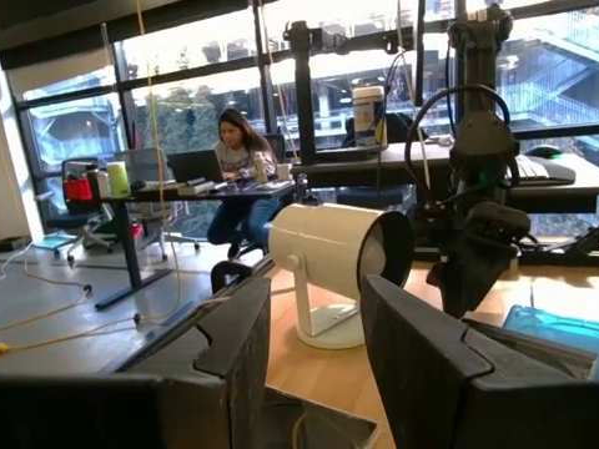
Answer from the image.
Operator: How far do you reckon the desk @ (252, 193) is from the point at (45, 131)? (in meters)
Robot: 3.26 m
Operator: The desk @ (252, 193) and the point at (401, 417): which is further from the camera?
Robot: the desk @ (252, 193)
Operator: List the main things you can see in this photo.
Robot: White lamp-like cylinder, robot arm, gripper jaws, desks, woman, laptop, bottles, chairs, windows
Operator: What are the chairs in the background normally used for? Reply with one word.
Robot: Sitting
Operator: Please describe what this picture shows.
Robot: A robot gripper faces a white lamp-like cylinder on a wooden tabletop, with a black robot arm to the right and a woman working at a laptop by large windows in the background.
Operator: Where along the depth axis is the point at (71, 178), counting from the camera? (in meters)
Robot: 2.57 m
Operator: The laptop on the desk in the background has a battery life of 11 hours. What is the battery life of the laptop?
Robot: 11 hours
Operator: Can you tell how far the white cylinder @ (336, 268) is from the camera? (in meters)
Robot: 0.42 m
